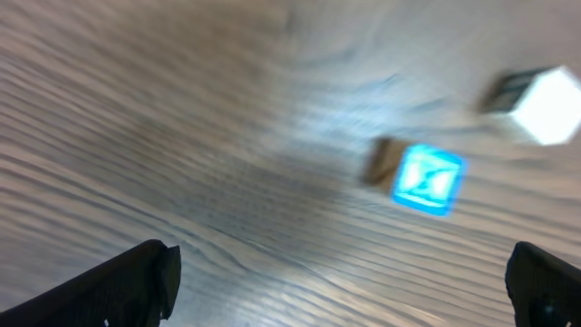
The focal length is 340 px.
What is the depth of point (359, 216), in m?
0.196
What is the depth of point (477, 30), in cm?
20.1
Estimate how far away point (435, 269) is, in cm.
20.7
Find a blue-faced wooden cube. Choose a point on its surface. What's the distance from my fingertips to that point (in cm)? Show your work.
Where the fingertips would meet: at (327, 260), depth ≈ 9.5 cm
Blue-faced wooden cube: at (431, 168), depth ≈ 16.8 cm
Forward = object depth - fingertip depth = 16.8 - 9.5 = 7.3 cm
Right of the fingertips ≈ 5.1 cm
Down from the fingertips ≈ -2.0 cm
Straight-line distance = √(forward² + right² + down²) = √(7.3² + 5.1² + (-2.0)²) = 9.1 cm
